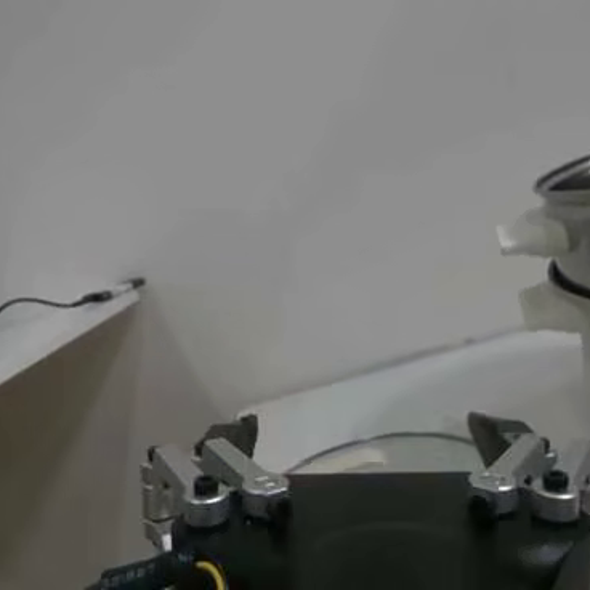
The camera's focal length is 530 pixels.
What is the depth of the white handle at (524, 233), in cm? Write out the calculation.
True size ≈ 5.0 cm
Edge pixels: (497, 233), (566, 233)
Apparent size = 566 - 497 = 69 px
Depth = focal length * true size / apparent size = 530 * 5.0 / 69 = 38.4 cm
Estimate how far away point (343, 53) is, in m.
0.645
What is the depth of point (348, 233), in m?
0.698
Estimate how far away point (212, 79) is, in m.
0.661
